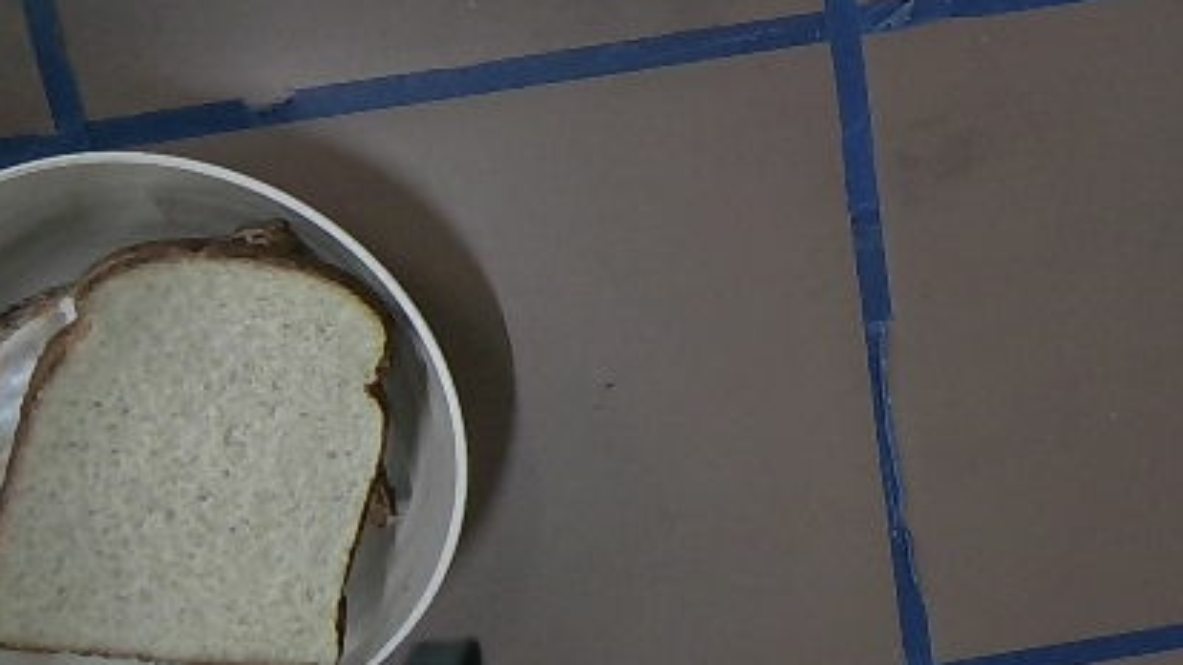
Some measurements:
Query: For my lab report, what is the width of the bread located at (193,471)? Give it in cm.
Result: About 10.4 cm.
